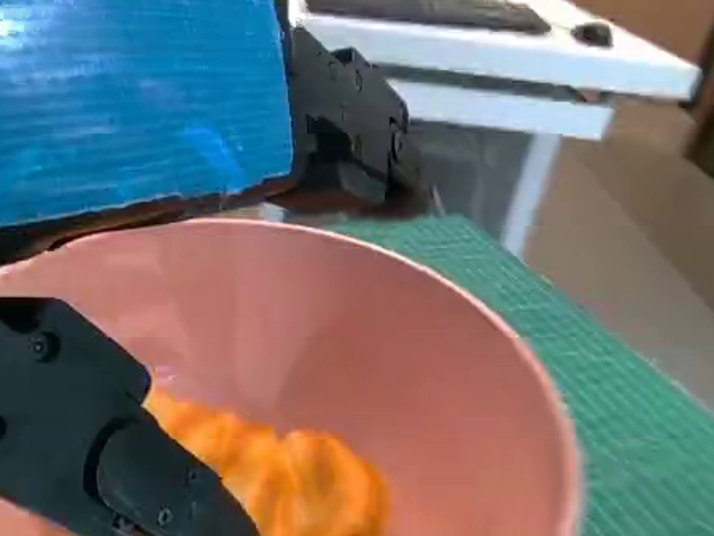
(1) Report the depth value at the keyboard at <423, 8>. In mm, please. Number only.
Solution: 1043
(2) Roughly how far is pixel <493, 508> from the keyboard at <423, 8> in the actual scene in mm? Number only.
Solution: 983
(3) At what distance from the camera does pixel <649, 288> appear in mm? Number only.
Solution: 1887
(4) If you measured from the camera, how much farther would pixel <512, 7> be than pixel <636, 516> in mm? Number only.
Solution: 842
